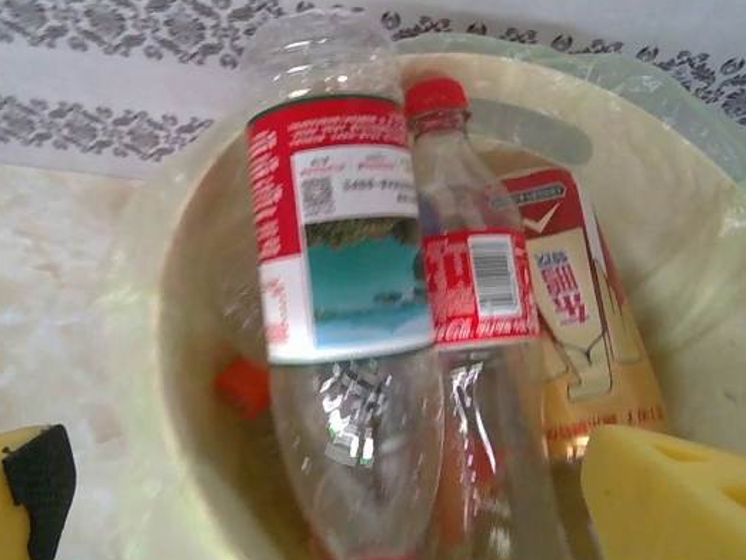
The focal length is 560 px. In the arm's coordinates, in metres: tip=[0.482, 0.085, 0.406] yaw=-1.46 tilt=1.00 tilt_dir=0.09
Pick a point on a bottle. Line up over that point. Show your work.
Bottle: pixel (347, 320)
Going straight down, the gripper lands at: (312, 520)
Offset right in the image ~ 0.010 m
Offset up in the image ~ 0.056 m
Image right, in the arm's axes = (cos(yaw), sin(yaw)) = (cos(-1.46), sin(-1.46)) = (0.111, -0.994)
Image up, in the arm's axes = (-sin(yaw), cos(yaw)) = (0.994, 0.111)
Move = offset right * image right + offset up * image up = 0.010 * (0.111, -0.994) + 0.056 * (0.994, 0.111) = (0.057, -0.004) m
Goal = tip + move = (0.482, 0.085) + (0.057, -0.004) = (0.539, 0.081) m
Length of the move = sqrt(0.057**2 + (-0.004)**2) = 0.057 m
Lined up already (within 0.02 m)? 0.057 >= 0.02, so no
